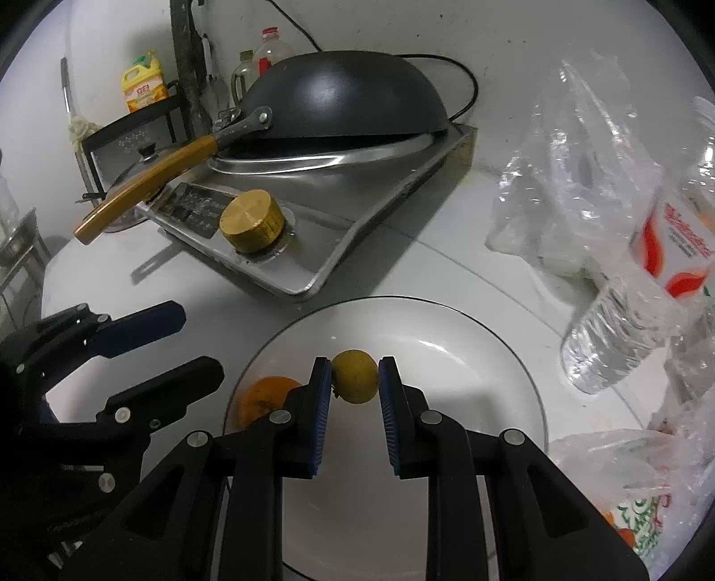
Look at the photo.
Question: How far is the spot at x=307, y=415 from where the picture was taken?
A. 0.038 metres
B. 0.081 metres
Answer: B

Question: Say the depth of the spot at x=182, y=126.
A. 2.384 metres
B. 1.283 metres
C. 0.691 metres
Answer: C

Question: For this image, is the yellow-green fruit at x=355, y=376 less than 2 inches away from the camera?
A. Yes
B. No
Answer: B

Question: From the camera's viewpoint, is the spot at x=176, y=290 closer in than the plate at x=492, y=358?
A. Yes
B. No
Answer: B

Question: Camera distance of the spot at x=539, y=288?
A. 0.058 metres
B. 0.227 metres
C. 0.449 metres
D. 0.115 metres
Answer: B

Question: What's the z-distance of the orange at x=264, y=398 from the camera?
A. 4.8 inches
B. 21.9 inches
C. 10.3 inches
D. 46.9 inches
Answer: A

